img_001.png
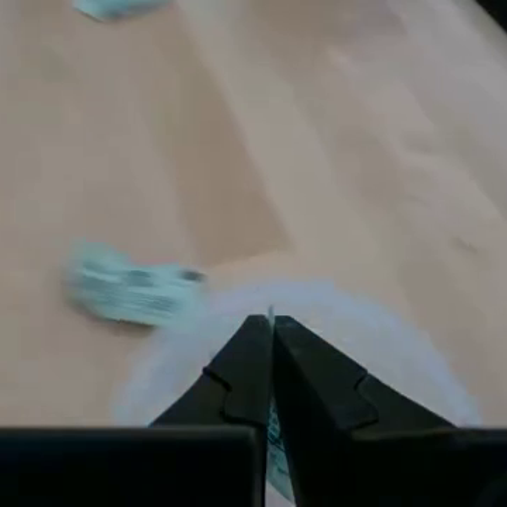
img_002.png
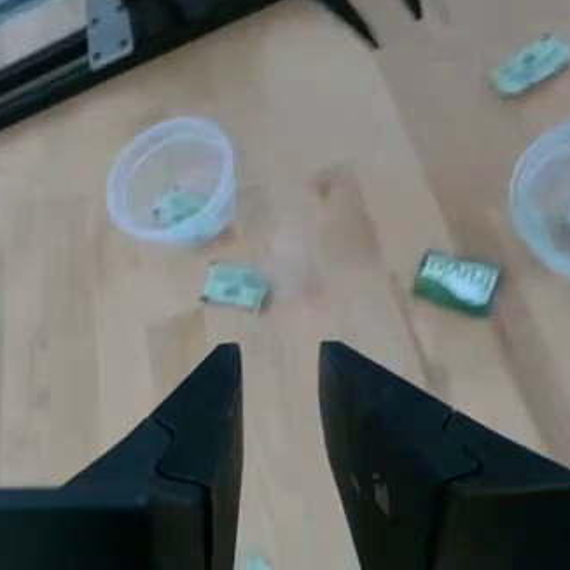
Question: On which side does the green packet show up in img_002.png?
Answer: right

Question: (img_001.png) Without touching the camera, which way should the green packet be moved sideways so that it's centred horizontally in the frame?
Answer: right

